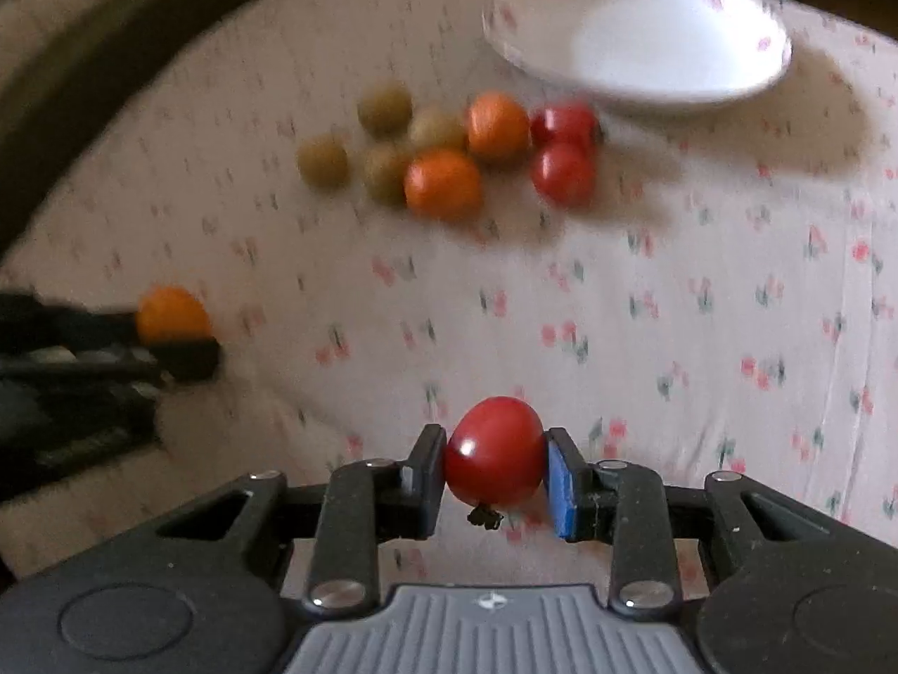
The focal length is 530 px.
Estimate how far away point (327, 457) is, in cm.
18.9
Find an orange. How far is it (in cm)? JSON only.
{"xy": [441, 182], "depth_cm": 21.9}
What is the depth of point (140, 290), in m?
0.24
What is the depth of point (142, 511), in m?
0.18
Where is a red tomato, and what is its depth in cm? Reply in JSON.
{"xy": [496, 459], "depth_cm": 13.0}
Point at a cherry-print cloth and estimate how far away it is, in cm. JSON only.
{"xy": [777, 293], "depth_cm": 20.4}
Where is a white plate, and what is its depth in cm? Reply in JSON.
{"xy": [629, 29], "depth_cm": 30.0}
